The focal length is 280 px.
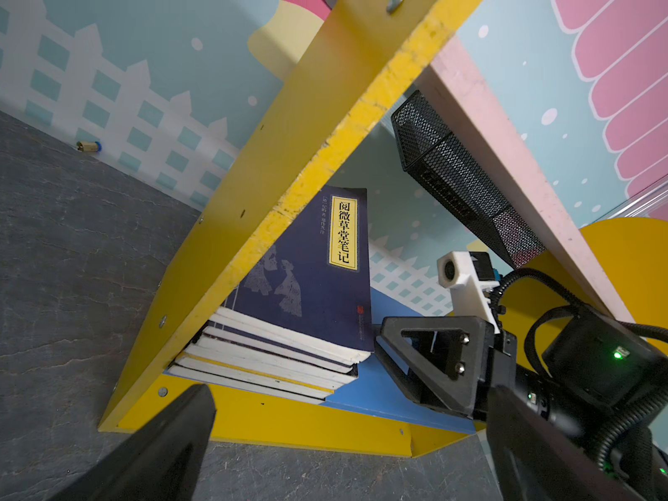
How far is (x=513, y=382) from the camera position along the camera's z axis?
203 mm

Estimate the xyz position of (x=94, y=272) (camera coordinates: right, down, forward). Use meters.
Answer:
(-0.293, 0.025, 0.360)

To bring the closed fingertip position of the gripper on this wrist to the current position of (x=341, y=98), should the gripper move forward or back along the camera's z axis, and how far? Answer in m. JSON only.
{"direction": "forward", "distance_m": 0.028}

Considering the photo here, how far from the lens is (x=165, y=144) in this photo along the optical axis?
490mm

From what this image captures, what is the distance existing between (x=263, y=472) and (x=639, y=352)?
1.296ft

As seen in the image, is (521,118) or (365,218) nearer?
(365,218)

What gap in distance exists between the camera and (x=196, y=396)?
0.090 meters

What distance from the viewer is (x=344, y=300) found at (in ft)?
0.829

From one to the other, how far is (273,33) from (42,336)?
44.2cm

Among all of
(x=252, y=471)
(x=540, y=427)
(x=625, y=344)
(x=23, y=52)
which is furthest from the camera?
(x=23, y=52)

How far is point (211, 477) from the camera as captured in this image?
0.323m

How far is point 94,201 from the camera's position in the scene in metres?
0.411

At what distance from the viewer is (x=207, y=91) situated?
0.445 m

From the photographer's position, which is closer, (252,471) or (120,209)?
(252,471)

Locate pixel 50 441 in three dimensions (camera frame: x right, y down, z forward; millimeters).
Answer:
(-248, 157, 264)

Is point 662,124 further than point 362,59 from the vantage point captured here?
Yes

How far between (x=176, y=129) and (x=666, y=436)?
1056 millimetres

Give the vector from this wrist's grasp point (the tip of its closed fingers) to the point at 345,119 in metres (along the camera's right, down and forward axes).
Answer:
(0.001, -0.098, 0.016)

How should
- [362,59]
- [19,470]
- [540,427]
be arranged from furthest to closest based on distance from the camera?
[19,470], [362,59], [540,427]

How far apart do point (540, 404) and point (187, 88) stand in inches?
22.60

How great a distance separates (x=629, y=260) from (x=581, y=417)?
1.046 feet

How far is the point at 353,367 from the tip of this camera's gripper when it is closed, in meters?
0.182

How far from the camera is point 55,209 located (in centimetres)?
37.1

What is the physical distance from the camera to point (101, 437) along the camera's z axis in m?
0.286

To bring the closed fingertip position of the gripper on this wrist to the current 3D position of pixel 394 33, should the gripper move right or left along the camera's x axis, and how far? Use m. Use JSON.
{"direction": "right", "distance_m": 0.020}

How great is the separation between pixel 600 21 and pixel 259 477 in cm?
82.5

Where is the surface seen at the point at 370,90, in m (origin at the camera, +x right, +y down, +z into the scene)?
(0.014, -0.057, 0.105)
